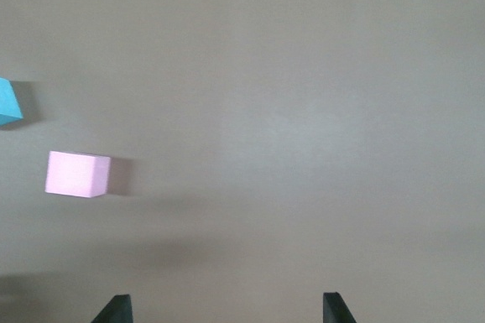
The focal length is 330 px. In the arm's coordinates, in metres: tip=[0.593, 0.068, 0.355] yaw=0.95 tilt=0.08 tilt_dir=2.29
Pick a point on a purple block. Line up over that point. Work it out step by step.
Purple block: pixel (75, 174)
Where the gripper would land: (237, 208)
Error right in the image: about -0.222 m
Error up in the image: about 0.059 m
Image right, in the arm's axes = (cos(yaw), sin(yaw)) = (cos(0.95), sin(0.95)) = (0.582, 0.813)
Image up, in the arm's axes = (-sin(yaw), cos(yaw)) = (-0.813, 0.582)
Move = error right * image right + error up * image up = -0.222 * (0.582, 0.813) + 0.059 * (-0.813, 0.582) = (-0.177, -0.146) m
Goal = tip + move = (0.593, 0.068) + (-0.177, -0.146) = (0.416, -0.078) m
Distance to move = sqrt((-0.177)^2 + (-0.146)^2) = 0.229 m
Lined up before moving (within 0.02 m)? 0.229 >= 0.02, so no
